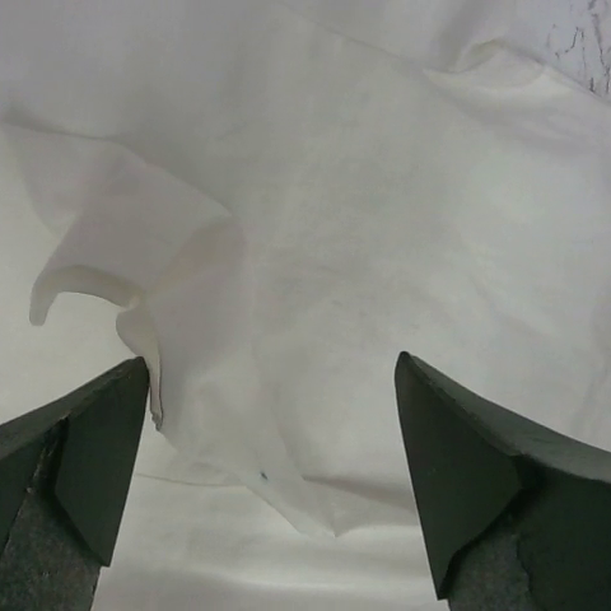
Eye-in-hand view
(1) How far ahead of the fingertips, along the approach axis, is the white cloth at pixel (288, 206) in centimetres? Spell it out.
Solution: nine centimetres
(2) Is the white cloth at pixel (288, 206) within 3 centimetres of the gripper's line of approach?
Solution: yes
